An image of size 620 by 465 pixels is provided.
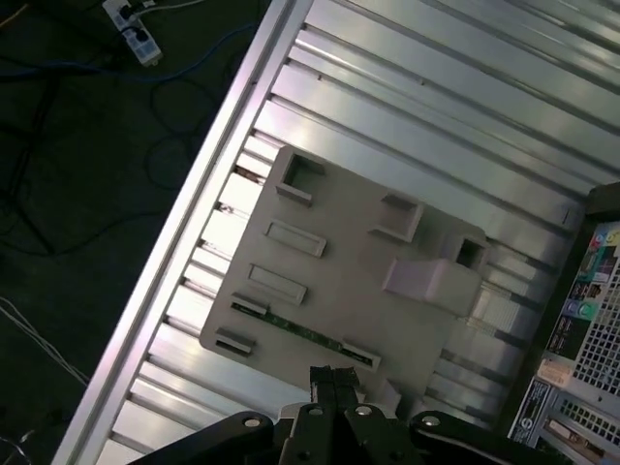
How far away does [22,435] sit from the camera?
115.7 cm

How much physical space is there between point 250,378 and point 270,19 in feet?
1.153

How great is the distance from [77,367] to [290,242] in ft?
3.732

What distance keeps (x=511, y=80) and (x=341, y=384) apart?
37.7 cm

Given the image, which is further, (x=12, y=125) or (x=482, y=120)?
(x=12, y=125)

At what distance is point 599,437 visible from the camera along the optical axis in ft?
0.951

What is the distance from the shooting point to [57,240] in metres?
1.175

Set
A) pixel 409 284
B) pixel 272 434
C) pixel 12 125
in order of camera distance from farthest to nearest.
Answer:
1. pixel 12 125
2. pixel 409 284
3. pixel 272 434

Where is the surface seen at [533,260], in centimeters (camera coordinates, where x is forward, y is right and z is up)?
(38.0, 22.3, -2.3)

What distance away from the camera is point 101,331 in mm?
1168

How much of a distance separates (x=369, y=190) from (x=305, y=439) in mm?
294

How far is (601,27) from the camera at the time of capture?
38.9 cm

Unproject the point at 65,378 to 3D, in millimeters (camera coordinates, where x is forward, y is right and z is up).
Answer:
(1163, -750, -433)

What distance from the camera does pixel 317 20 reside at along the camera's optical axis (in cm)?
38.1

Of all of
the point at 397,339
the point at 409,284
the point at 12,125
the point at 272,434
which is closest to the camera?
the point at 272,434

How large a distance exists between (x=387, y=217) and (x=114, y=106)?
1146 mm

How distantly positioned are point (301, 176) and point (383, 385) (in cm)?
21.2

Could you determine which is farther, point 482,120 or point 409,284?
point 482,120

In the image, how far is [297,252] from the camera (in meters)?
0.362

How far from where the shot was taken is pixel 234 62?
121.4 cm

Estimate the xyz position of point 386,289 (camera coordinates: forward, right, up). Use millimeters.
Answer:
(361, 72, -49)

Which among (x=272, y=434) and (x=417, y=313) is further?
(x=417, y=313)

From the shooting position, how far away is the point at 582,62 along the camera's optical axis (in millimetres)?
387
